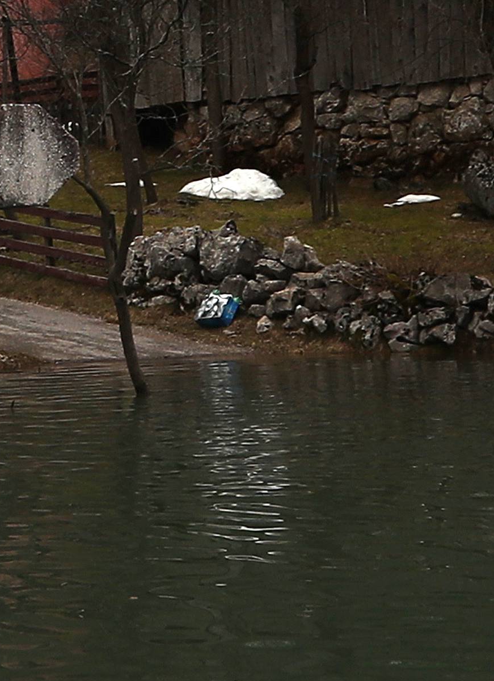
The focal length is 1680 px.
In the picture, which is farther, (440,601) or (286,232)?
(286,232)

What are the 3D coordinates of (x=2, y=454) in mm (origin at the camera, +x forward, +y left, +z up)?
(15642, 2251, -1059)

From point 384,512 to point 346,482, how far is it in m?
1.63

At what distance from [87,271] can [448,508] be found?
80.5ft

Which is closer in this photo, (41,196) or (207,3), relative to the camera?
(41,196)

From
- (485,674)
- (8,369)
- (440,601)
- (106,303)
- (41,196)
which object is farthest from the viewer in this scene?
(106,303)

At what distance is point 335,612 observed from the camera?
8310mm

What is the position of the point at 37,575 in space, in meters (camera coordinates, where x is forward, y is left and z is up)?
(9.59, 1.19, -1.34)

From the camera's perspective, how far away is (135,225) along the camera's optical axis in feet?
79.7

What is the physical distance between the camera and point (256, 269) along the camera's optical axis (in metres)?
31.8

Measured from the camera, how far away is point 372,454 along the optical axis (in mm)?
14520

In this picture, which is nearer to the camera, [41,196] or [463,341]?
[41,196]

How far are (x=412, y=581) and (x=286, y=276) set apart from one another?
22614 millimetres

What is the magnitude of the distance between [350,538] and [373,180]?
1140 inches

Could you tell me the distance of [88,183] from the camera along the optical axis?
2394 cm

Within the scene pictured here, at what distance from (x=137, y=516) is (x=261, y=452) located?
3.60 metres

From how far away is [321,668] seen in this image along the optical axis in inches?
282

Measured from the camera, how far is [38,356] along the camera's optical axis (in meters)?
28.9

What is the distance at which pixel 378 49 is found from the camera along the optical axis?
39.1 meters

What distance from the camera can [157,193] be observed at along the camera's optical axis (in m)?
40.1

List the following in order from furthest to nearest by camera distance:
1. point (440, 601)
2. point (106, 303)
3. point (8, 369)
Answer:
point (106, 303)
point (8, 369)
point (440, 601)

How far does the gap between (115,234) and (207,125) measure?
17553 millimetres

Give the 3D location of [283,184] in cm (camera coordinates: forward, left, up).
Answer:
(4036, -89, 371)
